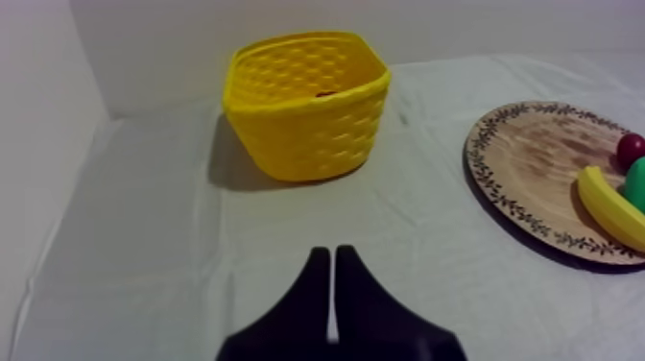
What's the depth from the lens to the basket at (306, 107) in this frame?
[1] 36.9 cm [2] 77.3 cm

1

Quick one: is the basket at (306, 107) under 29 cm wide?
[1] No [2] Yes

2

